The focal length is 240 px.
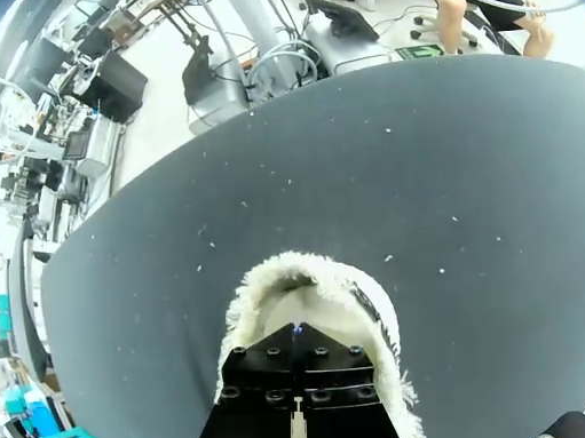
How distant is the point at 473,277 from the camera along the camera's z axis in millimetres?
104

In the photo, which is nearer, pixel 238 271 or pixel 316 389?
pixel 316 389

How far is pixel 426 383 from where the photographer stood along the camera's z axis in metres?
0.097

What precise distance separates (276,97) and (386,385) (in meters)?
0.189

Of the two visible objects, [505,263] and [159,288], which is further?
[159,288]

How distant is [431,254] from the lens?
0.114 m

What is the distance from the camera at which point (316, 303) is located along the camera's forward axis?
0.115 metres

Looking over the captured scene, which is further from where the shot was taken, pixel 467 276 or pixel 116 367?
pixel 116 367

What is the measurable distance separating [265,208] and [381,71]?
0.133m

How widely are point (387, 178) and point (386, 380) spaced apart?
104 mm

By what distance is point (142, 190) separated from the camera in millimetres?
181

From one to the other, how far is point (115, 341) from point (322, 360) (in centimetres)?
20.8

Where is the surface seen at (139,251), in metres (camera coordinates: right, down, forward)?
(-0.125, 0.023, 0.168)

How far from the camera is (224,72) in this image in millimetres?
802

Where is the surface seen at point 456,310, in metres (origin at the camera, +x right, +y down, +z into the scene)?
(0.089, 0.048, 0.103)

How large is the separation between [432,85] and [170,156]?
211 mm

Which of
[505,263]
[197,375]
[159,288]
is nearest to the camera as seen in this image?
[505,263]

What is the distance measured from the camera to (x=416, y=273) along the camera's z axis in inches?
4.48

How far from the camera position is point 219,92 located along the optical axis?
30.31 inches

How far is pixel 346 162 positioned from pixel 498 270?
112mm

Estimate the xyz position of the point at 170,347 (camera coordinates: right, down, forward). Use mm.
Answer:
(-91, 92, 143)

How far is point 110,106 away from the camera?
1.375 m

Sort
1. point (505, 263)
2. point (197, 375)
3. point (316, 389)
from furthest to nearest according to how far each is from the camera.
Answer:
point (197, 375)
point (505, 263)
point (316, 389)
